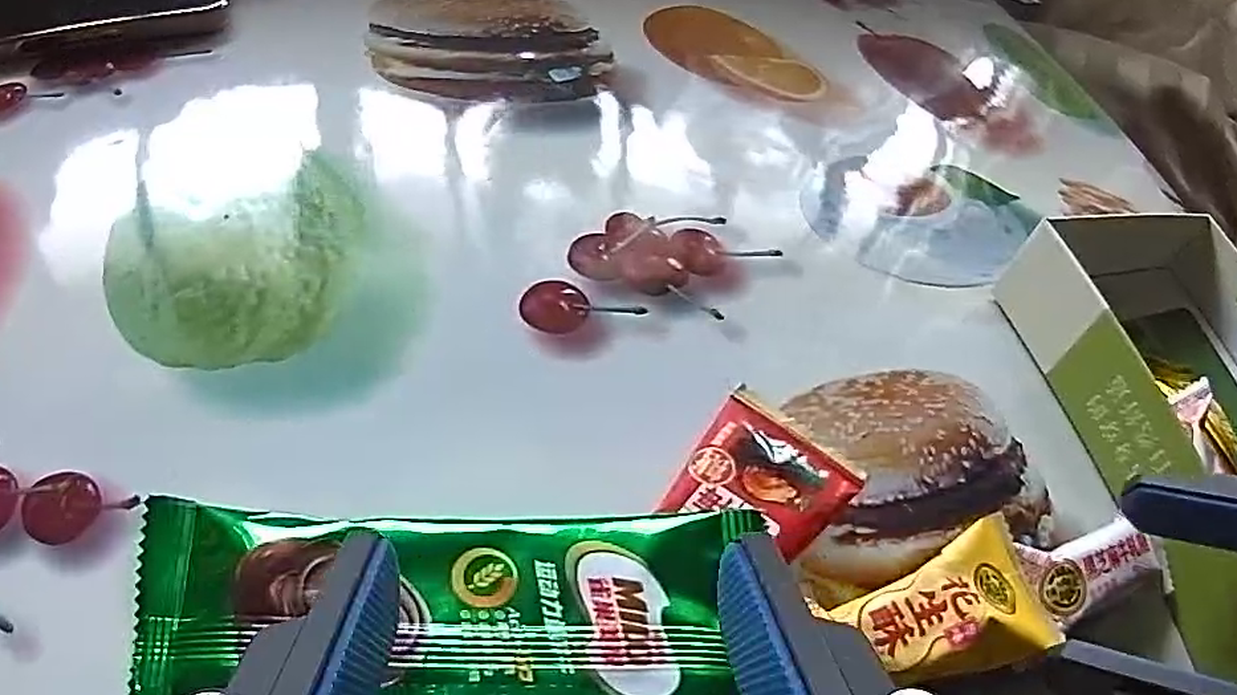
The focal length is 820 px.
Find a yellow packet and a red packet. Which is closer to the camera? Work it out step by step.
Yellow packet: pixel (965, 614), depth ≈ 15.4 cm
Red packet: pixel (752, 459), depth ≈ 17.9 cm
Depths: 15.4 < 17.9
Closer: yellow packet
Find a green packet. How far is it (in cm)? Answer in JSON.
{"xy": [538, 638], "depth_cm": 14.1}
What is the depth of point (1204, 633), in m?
0.17
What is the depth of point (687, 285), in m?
0.23
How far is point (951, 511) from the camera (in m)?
0.20
